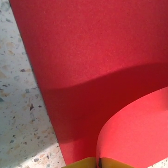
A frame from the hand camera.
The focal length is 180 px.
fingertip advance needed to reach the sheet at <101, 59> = 3 cm
